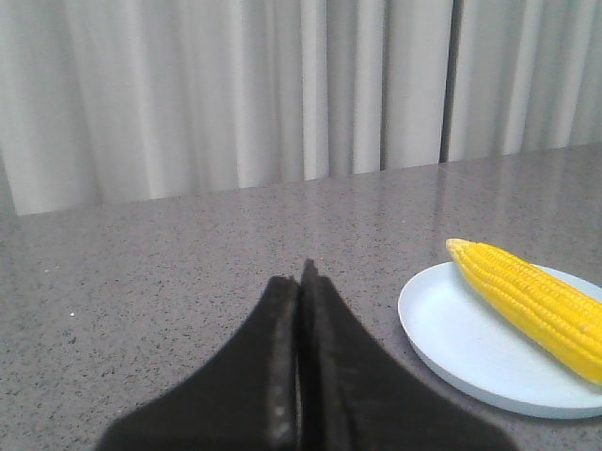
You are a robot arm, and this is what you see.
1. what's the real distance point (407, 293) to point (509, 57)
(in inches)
About 22.6 inches
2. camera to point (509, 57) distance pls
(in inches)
About 31.2 inches
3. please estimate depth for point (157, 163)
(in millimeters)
About 675 millimeters
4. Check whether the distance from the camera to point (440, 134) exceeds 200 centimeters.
No
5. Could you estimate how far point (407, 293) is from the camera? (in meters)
About 0.402 meters
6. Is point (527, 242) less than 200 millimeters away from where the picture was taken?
No
